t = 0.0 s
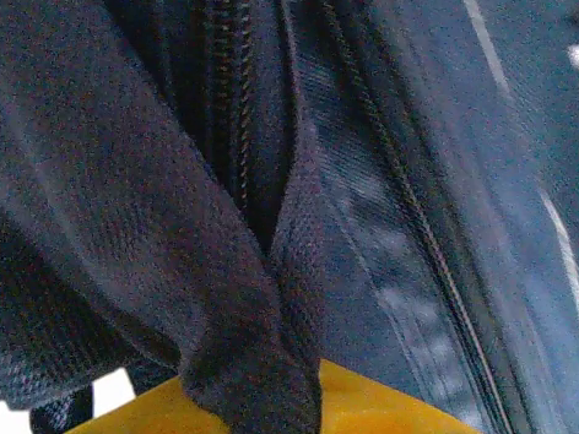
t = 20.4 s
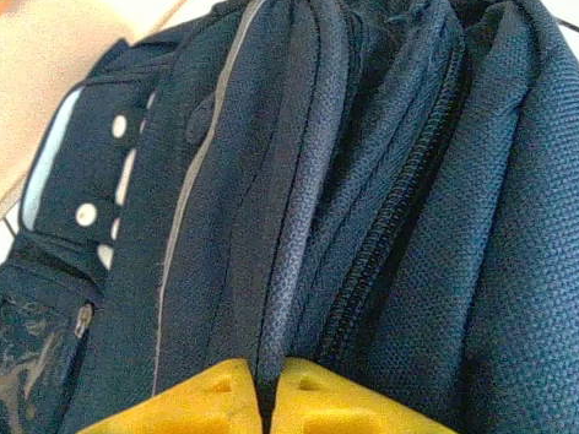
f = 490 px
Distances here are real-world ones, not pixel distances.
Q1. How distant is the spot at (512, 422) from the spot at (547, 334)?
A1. 0.015m.

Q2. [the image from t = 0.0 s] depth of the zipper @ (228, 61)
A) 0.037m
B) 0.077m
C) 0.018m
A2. B

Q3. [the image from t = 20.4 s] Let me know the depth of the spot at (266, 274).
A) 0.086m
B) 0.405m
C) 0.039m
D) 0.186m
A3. A

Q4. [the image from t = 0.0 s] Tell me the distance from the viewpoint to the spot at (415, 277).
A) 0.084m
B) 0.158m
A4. B

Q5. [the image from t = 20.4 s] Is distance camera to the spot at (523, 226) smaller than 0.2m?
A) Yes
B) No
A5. A

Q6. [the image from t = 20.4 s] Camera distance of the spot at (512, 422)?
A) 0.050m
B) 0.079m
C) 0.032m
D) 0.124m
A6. B

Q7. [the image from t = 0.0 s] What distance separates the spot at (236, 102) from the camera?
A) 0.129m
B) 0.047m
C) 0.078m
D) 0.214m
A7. C

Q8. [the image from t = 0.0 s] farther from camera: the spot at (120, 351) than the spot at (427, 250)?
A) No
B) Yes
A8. A

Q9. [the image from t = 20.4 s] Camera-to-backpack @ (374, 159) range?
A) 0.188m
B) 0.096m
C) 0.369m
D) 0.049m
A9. B

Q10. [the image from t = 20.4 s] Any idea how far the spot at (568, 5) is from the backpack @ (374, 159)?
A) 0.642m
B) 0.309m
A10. B

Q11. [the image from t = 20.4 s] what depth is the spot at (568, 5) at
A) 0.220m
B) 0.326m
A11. B

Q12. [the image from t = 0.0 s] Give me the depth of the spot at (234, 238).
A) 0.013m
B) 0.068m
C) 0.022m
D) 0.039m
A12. B

